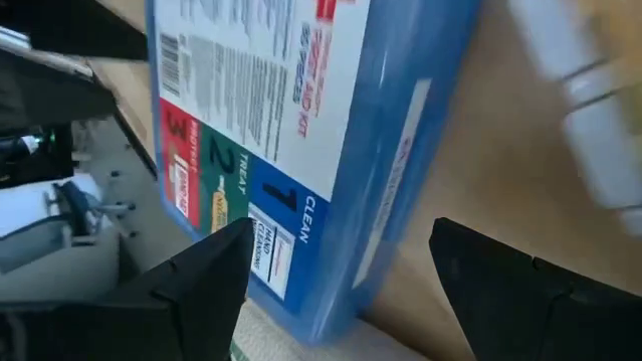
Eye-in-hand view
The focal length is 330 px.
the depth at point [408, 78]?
90 mm
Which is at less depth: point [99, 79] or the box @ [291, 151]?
the box @ [291, 151]
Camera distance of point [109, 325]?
42 mm
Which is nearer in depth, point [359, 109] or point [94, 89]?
point [359, 109]
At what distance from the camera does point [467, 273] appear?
86 mm
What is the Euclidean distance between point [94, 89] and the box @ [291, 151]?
101 mm
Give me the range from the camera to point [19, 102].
136 mm
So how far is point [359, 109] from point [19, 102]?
144 mm
